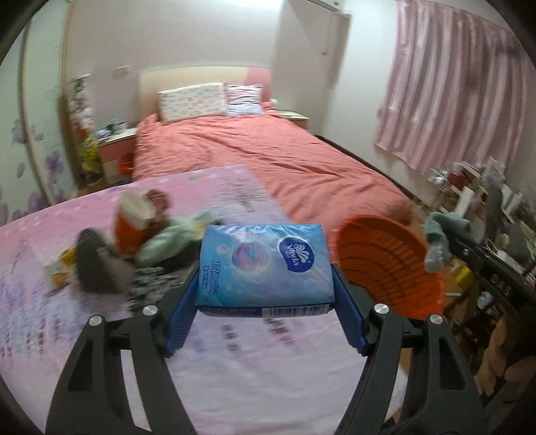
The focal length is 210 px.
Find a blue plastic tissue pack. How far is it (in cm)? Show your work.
Position in the image: (265, 268)
Edges: (199, 271), (331, 270)
Size in pixels = √((331 − 199)² + (271 − 270)²) = 132 px
Physical size ≈ 7.1 cm
Distance = focal length × physical size / size in pixels = 210 × 7.1 / 132 = 11.3 cm
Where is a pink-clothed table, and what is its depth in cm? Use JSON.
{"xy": [235, 351], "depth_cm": 19.0}
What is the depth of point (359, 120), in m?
2.314
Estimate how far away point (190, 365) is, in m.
0.169
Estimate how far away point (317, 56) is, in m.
2.044
